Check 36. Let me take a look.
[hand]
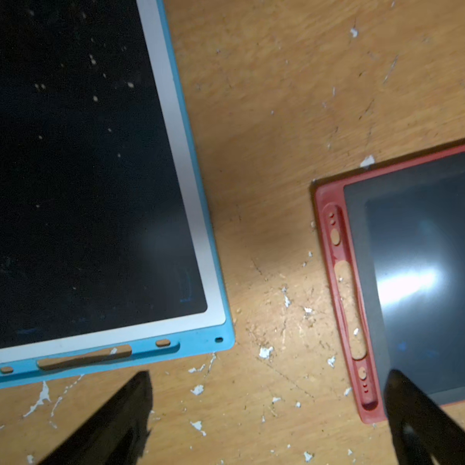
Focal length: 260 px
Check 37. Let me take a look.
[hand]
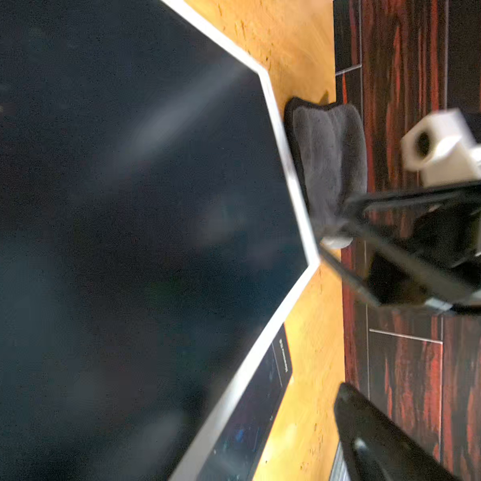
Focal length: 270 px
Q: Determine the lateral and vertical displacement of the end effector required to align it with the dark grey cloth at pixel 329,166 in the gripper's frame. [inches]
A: 6 to the right, 1 up
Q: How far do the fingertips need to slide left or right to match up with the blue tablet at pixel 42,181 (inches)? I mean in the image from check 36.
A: 4 to the left
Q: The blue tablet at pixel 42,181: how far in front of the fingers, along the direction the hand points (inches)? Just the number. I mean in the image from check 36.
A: 3
